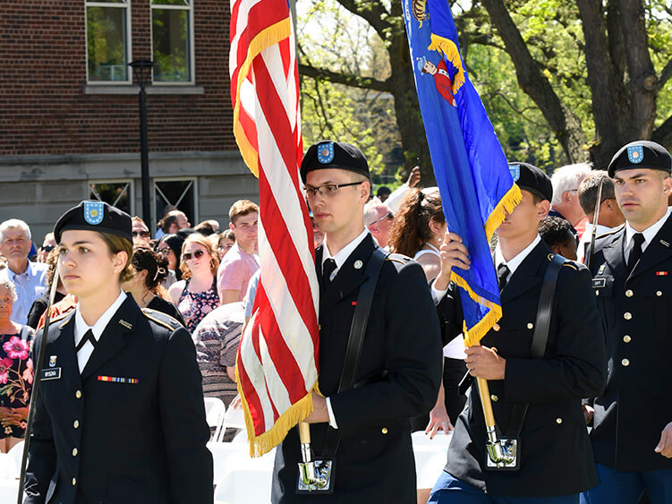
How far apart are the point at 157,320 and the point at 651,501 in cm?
297

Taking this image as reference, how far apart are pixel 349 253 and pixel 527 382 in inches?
34.2

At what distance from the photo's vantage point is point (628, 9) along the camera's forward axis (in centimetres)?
2660

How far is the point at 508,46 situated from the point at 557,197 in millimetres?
16385

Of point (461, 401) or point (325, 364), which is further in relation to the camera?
point (461, 401)

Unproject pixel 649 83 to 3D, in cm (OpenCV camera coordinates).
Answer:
(398, -214, 2654)

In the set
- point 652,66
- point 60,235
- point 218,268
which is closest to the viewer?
point 60,235

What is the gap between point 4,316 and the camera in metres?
14.8

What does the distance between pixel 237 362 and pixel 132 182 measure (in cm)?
2908

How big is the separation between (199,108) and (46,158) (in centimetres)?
350

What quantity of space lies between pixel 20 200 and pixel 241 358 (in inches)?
1071

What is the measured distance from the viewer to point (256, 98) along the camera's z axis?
324 inches

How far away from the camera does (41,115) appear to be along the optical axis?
35.2 metres

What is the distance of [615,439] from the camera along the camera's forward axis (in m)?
9.35

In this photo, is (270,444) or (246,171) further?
(246,171)

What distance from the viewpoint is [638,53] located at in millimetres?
26540

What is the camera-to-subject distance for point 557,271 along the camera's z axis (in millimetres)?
8389

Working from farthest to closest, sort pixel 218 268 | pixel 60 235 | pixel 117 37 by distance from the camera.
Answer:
pixel 117 37
pixel 218 268
pixel 60 235

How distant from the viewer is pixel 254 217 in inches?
648

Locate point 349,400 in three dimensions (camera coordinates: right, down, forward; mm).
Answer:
(47, 516, 7258)

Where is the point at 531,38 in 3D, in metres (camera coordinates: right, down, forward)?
(4.51, -4.93, 48.36)

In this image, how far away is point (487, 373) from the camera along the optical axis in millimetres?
8144

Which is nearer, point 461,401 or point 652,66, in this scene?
point 461,401
